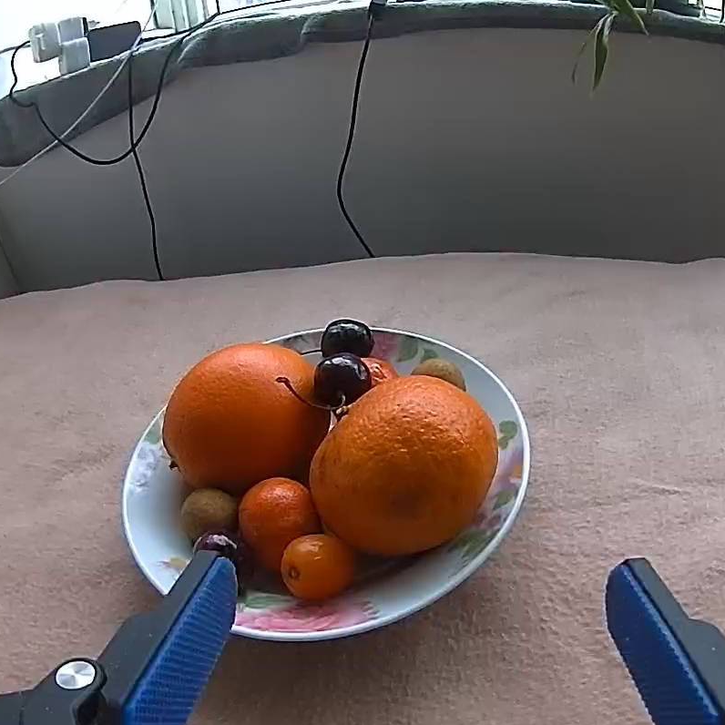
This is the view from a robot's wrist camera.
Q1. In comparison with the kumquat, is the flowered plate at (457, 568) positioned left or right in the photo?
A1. right

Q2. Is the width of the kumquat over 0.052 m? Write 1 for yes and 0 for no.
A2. 0

